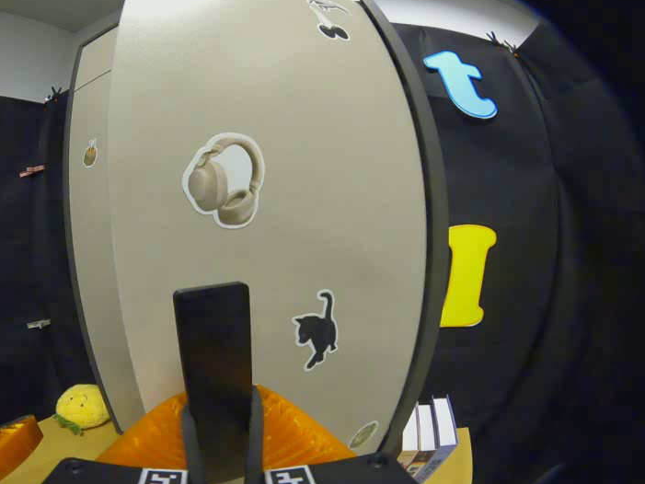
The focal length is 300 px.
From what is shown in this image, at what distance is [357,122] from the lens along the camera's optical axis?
4.95 inches

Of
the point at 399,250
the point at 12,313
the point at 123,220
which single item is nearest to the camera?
the point at 123,220

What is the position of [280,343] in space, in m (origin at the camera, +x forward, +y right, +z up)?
(0.125, -0.017, -0.052)

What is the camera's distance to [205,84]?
104mm

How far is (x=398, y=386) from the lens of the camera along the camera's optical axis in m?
0.16

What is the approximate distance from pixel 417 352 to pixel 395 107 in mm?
145

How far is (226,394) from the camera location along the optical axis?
0.10 metres

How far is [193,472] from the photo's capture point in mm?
53

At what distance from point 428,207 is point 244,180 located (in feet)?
0.29

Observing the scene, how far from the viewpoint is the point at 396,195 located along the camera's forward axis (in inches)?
5.34

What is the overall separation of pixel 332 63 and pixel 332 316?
0.443ft

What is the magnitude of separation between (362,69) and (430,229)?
0.09 metres

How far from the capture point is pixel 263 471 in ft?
0.20

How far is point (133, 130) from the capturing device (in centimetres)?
9.7

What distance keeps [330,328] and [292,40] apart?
0.16 metres

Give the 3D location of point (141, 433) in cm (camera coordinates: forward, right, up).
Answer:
(6.8, -5.6, -7.8)

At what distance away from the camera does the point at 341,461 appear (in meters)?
0.06

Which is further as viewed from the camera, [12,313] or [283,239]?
[12,313]

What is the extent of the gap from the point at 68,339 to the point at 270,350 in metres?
0.44

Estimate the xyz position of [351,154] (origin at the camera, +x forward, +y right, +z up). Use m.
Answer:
(0.126, 0.015, 0.043)

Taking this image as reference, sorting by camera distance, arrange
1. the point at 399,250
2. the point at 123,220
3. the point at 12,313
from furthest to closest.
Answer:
the point at 12,313
the point at 399,250
the point at 123,220

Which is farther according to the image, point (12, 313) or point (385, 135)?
point (12, 313)
